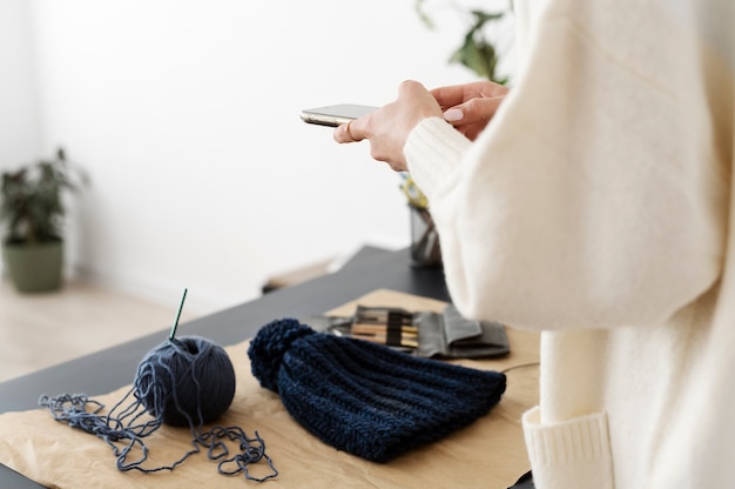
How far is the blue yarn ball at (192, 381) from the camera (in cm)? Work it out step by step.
Endpoints: (134, 381), (236, 381)
Actual size ≈ 11.9 cm
Size in pixels = 236 − 134 = 102 px
Focal length ≈ 940 px
Distance from the camera = focal length × actual size ÷ size in pixels = 940 × 11.9 ÷ 102 = 109.7 cm
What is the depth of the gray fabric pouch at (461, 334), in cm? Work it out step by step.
Endpoints: (417, 331), (505, 331)
Actual size ≈ 12.8 cm
Size in pixels = 505 − 417 = 88 px
Distance from the camera = focal length × actual size ÷ size in pixels = 940 × 12.8 ÷ 88 = 136.7 cm
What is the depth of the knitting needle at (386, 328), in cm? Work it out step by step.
Endpoints: (350, 328), (417, 330)
Actual size ≈ 10.0 cm
Size in pixels = √((417 − 350)² + (330 − 328)²) = 67 px
Distance from the camera = focal length × actual size ÷ size in pixels = 940 × 10.0 ÷ 67 = 140.3 cm
